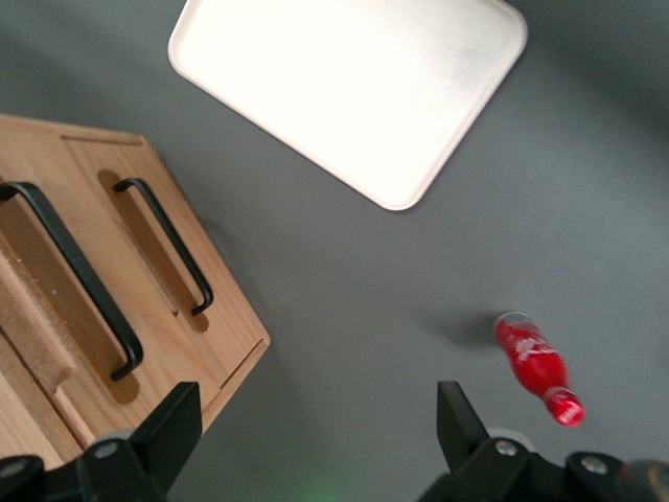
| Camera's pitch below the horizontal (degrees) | 74 degrees |
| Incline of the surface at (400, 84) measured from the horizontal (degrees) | 1 degree |
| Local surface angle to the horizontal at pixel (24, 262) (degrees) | 84 degrees |
